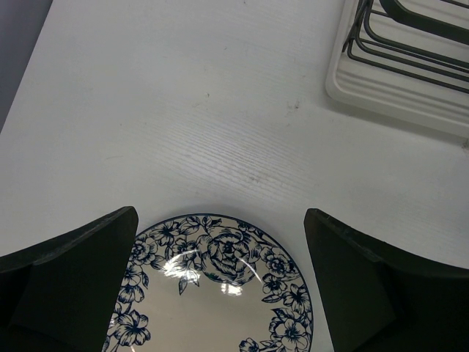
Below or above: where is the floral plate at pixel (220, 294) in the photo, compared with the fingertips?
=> below
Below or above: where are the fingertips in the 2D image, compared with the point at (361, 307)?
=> above
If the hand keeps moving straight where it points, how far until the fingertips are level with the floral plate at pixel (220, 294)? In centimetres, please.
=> ~1.4 cm
